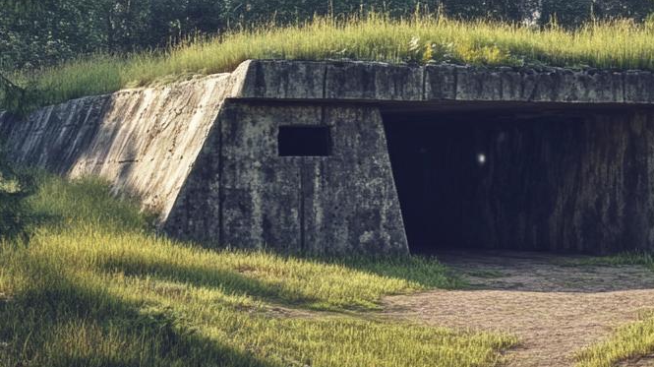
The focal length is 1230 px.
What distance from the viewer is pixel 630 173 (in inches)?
727

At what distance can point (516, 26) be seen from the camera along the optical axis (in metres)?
21.3

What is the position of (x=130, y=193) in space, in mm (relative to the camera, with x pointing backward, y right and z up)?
(-17894, -2786, -132)

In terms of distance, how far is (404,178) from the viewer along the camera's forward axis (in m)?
26.5

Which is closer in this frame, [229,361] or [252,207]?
[229,361]

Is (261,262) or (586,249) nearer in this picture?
(261,262)

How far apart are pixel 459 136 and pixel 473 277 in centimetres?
891

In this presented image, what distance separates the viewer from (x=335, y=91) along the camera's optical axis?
16309 mm

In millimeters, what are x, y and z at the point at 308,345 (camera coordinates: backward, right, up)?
(-9646, -138, -1256)

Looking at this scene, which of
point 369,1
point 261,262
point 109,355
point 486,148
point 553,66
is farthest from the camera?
point 369,1

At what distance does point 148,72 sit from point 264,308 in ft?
32.8

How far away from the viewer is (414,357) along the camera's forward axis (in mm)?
9562

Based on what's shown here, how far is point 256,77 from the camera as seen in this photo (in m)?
16.0

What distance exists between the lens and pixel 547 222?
20.7m

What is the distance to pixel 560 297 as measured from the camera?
529 inches

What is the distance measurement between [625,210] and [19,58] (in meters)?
18.6

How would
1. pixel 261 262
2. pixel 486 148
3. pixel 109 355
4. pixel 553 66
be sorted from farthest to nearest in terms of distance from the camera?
pixel 486 148, pixel 553 66, pixel 261 262, pixel 109 355

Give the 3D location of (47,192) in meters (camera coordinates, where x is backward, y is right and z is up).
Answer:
(-17.75, -3.90, -0.11)

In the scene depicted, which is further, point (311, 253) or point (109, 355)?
point (311, 253)

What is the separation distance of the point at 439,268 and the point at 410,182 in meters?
10.7

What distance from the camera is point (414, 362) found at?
9399 millimetres

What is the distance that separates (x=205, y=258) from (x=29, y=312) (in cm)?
467

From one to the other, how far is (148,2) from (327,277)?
92.1 feet
